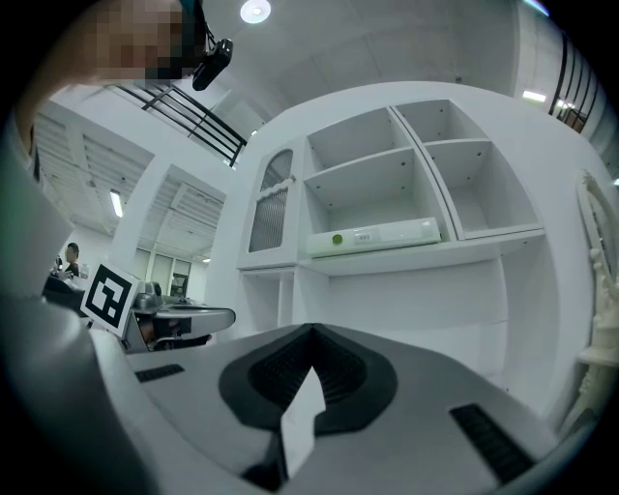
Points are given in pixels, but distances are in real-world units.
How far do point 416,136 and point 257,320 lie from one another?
91.2 centimetres

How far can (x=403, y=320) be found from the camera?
16.93 inches

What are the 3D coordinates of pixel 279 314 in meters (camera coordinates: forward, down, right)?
(0.677, 0.327, -0.159)

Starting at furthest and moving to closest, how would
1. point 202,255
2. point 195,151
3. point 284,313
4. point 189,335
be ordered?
point 202,255, point 195,151, point 284,313, point 189,335

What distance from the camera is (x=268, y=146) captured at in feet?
4.892

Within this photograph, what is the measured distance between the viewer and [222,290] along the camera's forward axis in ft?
3.620

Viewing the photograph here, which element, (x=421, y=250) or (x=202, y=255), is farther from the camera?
(x=202, y=255)

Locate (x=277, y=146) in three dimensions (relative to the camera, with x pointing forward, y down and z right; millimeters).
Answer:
(1365, -1105, -368)

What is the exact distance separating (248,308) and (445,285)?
0.748 m

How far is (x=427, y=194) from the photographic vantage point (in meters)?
0.335

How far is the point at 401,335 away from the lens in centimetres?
41.6

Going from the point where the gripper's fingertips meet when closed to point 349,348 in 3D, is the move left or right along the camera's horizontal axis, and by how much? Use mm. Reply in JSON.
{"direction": "right", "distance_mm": 28}

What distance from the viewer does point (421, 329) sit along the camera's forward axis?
0.391 metres

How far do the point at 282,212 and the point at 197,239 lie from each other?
4.199 meters

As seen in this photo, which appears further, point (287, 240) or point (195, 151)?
point (195, 151)

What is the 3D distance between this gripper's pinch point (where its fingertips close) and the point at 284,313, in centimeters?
63.1

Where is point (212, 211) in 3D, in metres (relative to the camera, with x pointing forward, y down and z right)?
(2.276, -0.671, -1.767)

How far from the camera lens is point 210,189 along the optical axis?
1557mm

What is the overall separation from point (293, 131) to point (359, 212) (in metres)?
1.342

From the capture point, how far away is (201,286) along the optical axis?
18.174 feet

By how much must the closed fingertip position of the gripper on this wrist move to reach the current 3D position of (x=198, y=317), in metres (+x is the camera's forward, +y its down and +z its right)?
(0.020, 0.022, -0.115)

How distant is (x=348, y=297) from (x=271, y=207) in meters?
0.468

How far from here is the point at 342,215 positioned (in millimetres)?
659

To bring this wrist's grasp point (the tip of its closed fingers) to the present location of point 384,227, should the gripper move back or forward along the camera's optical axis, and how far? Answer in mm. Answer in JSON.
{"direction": "forward", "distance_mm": 205}

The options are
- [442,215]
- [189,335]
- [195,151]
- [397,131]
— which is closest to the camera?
[189,335]

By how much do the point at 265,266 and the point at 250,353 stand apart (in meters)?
0.426

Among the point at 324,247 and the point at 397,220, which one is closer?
the point at 324,247
